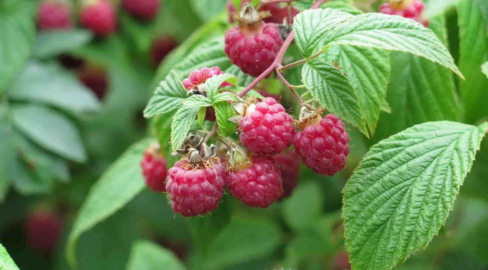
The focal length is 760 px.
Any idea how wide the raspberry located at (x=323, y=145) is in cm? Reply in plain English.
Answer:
The raspberry located at (x=323, y=145) is roughly 2.0 centimetres across.
